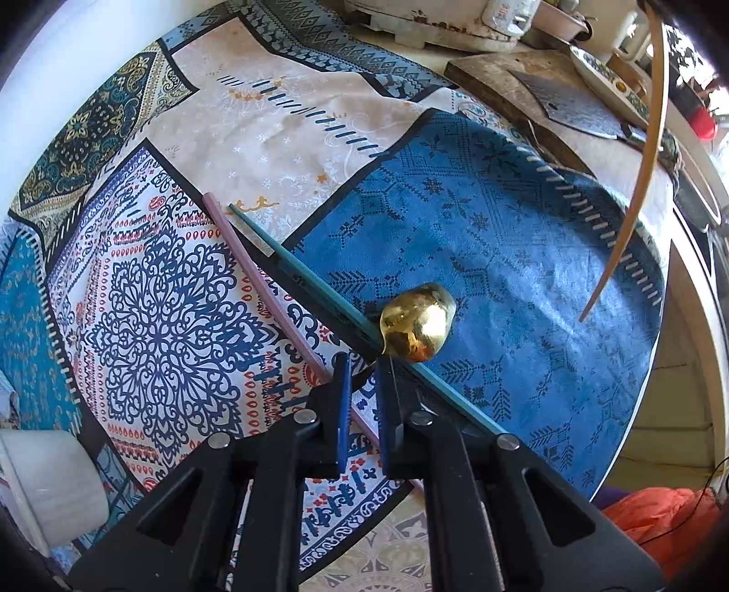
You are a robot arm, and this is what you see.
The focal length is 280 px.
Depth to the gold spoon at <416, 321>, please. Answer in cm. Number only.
12.6
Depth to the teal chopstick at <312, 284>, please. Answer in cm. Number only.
14.3
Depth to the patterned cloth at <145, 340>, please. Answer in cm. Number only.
13.0
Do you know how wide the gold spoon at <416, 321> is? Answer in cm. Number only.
3.4
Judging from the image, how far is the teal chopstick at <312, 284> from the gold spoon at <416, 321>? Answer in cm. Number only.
5.6
